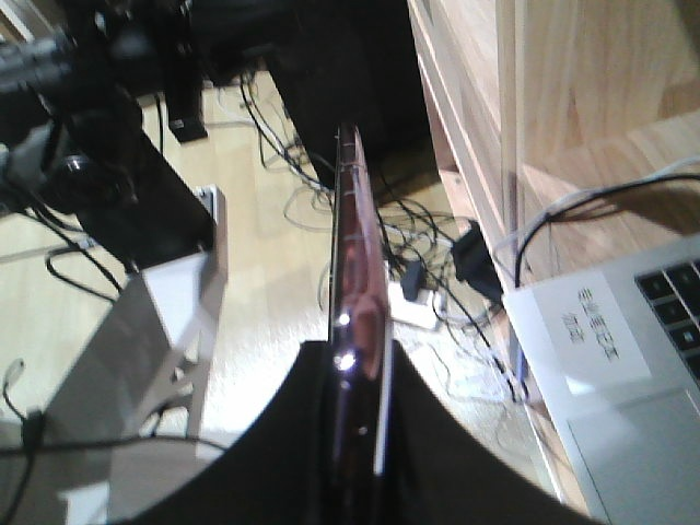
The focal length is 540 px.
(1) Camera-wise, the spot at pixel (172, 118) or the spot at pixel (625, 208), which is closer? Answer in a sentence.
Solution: The spot at pixel (172, 118) is nearer the lens.
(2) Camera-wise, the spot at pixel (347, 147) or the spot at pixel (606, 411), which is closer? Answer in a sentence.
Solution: The spot at pixel (347, 147) is nearer the lens.
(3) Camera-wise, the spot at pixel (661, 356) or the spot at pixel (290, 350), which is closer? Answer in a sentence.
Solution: The spot at pixel (661, 356) is nearer the lens.
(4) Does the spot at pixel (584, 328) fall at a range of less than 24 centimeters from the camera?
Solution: No
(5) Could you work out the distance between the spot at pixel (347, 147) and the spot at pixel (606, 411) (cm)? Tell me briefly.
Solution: Estimated: 26.8 centimeters.
